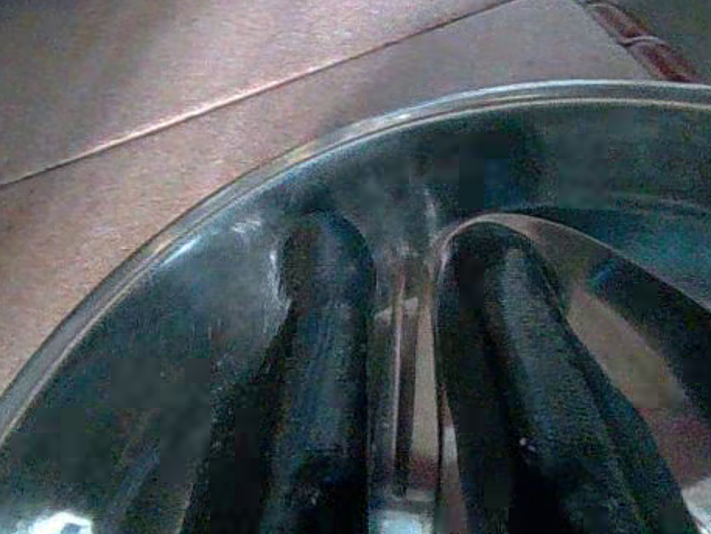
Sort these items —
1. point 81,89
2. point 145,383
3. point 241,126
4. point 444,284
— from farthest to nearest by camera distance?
point 81,89 > point 241,126 > point 145,383 > point 444,284

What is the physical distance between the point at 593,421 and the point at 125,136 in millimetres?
155

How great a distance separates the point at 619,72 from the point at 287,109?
0.086 meters

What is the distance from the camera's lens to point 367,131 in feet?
0.398

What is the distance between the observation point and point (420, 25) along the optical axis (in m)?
0.176

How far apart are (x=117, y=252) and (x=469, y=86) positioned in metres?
0.098

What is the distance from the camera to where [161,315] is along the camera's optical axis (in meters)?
0.122

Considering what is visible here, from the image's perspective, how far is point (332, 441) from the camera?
0.061m

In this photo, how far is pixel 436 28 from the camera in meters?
0.175

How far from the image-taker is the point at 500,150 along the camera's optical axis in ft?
0.391

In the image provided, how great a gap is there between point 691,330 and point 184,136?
133 mm

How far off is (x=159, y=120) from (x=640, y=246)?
0.131 metres

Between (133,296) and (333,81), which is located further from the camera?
(333,81)

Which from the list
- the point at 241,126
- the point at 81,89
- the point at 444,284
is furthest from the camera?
the point at 81,89

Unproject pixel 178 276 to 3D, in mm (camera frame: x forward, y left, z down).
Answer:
(121, 34, 2)

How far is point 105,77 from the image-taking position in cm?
19.4

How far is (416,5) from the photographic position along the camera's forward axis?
182 millimetres

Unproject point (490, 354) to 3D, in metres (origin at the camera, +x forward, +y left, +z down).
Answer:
(0.072, -0.015, 0.010)

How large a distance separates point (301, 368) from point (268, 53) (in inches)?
5.46

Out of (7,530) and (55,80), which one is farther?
(55,80)

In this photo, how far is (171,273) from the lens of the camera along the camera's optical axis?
0.120 metres

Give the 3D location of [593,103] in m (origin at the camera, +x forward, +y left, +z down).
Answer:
(0.113, -0.044, -0.030)

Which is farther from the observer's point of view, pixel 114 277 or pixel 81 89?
pixel 81 89
